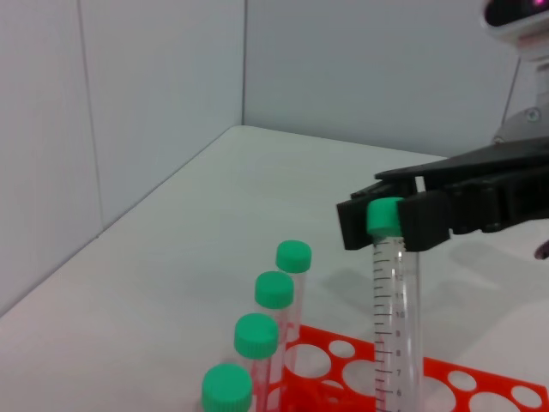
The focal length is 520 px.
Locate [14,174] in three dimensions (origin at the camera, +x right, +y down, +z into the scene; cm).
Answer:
(-18.6, -2.5, 38.6)

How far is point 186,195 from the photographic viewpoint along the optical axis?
23.67 inches

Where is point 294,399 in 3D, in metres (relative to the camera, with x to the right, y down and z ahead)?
(0.015, 0.110, 0.302)

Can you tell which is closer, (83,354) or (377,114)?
(83,354)

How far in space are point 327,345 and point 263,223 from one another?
0.790 feet

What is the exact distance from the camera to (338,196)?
0.63 m

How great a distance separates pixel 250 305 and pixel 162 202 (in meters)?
0.20

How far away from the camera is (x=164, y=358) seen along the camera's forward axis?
1.239ft

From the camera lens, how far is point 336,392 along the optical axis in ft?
0.98

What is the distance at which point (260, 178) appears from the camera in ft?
2.15

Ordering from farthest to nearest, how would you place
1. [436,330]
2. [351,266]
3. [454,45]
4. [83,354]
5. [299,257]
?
[454,45], [351,266], [436,330], [83,354], [299,257]

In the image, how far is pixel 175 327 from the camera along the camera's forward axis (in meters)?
0.41

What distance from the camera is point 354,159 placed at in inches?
28.83

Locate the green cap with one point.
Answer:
[385,215]

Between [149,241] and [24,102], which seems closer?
[24,102]

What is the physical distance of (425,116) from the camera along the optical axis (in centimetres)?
74.9

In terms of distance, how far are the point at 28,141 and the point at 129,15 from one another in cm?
16.2

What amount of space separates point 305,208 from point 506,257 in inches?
8.40
